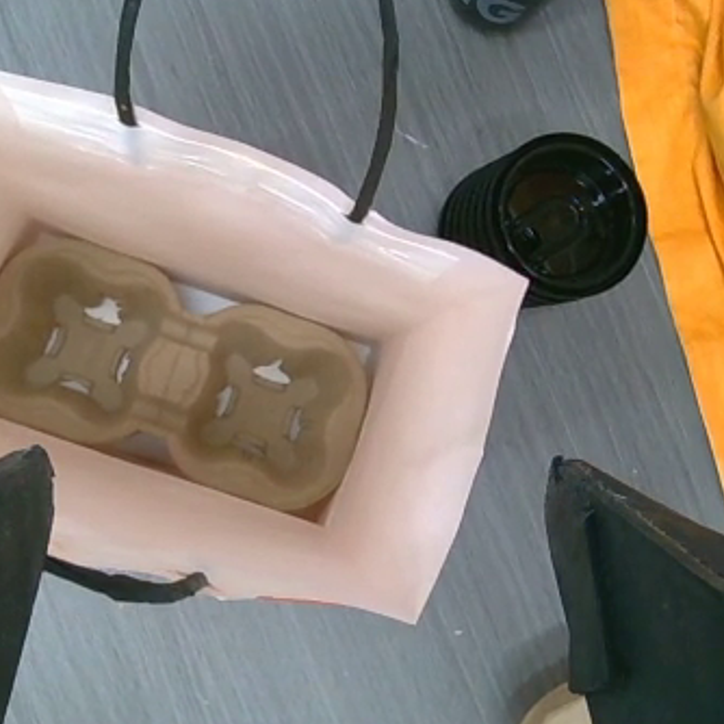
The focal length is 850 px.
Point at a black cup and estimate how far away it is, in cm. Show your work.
Location: (556, 209)
Opposite edges: (492, 163), (625, 275)
Size in pixels = sqrt((625 - 492)^2 + (275 - 163)^2) = 174 px
Actual size: about 9.3 cm
Depth = focal length * actual size / size in pixels = 850 * 9.3 / 174 = 45.4 cm
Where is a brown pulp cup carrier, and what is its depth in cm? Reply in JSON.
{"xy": [87, 350], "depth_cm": 49.5}
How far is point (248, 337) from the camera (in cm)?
48.6
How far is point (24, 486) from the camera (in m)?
0.13
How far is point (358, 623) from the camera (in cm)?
51.4
